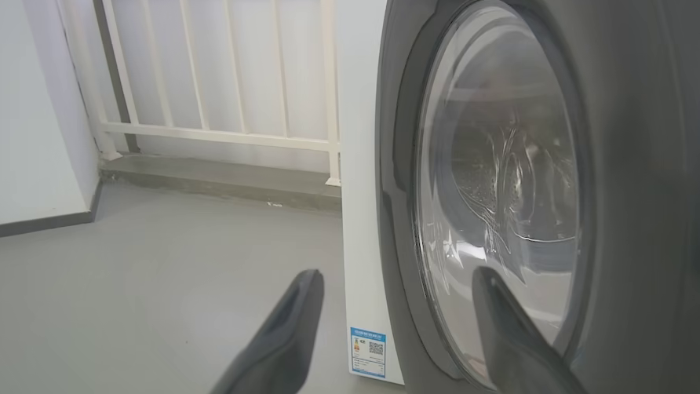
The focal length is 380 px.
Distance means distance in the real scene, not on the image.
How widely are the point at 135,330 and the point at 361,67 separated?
0.839 m

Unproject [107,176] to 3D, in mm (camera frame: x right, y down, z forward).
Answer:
(-1193, -92, 2058)

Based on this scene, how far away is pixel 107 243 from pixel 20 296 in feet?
1.090

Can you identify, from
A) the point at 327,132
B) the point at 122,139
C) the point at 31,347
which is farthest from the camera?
the point at 122,139

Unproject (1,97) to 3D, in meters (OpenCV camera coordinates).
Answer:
(-1.138, -0.324, 1.392)

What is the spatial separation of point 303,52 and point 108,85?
1.054 metres

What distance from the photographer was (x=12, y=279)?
1.217m

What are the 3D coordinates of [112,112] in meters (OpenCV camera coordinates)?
(-1.161, -0.409, 2.076)

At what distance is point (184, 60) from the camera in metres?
1.828

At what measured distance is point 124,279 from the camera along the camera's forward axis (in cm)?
119.1

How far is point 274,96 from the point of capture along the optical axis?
173.2 centimetres

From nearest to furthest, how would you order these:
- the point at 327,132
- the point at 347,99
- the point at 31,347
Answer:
1. the point at 347,99
2. the point at 31,347
3. the point at 327,132

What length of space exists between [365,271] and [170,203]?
56.02 inches

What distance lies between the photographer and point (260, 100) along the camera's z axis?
69.41 inches

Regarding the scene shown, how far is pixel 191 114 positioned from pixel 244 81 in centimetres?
34.6

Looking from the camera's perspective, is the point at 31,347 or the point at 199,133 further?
the point at 199,133

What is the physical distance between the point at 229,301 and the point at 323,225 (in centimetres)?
54.3

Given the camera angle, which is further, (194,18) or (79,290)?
(194,18)

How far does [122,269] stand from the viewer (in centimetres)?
123.8

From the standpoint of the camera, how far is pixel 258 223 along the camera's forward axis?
1.549 meters

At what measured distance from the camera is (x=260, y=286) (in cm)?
111.1

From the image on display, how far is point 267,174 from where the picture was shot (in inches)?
73.20

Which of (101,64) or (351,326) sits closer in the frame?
(351,326)
